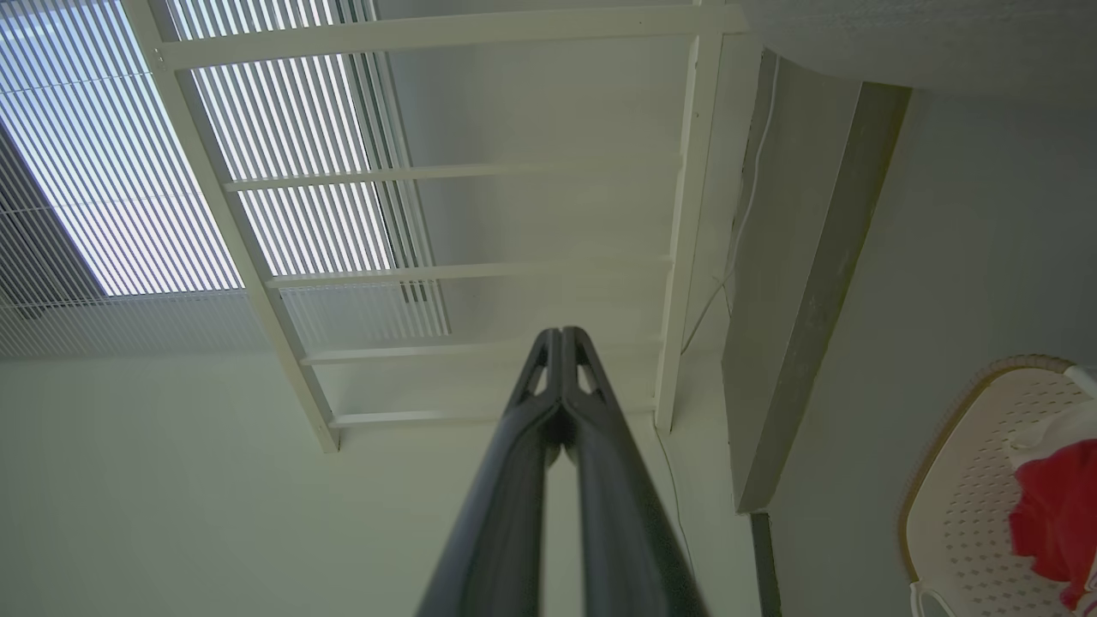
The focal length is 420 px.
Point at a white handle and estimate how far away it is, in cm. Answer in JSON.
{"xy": [920, 590], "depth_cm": 39.3}
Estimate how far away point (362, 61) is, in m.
0.72
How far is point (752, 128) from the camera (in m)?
0.84
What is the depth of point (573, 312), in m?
1.13
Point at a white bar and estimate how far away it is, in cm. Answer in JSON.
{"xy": [710, 41], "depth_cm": 62.2}
